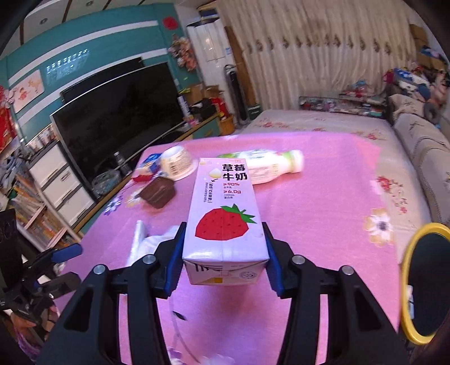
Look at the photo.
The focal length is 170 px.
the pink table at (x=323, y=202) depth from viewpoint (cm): 22.6
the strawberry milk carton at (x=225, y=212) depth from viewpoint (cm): 11.5
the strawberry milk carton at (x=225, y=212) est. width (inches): 1.9
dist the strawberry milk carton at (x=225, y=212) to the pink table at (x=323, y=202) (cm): 18.5
